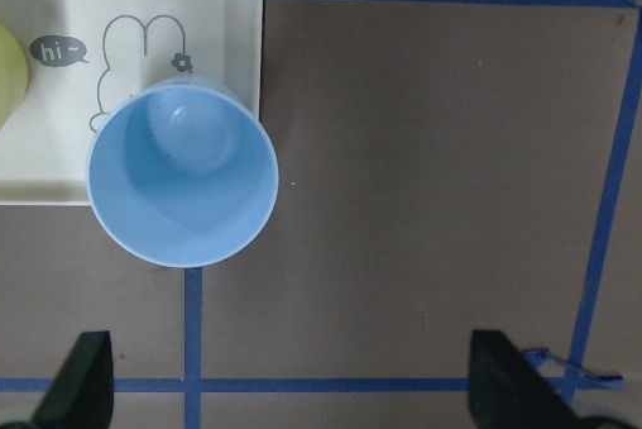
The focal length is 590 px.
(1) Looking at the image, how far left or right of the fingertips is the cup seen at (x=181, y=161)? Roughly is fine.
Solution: 0.05 meters to the left, roughly.
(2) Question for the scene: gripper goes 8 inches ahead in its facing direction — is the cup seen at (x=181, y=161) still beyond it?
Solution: No
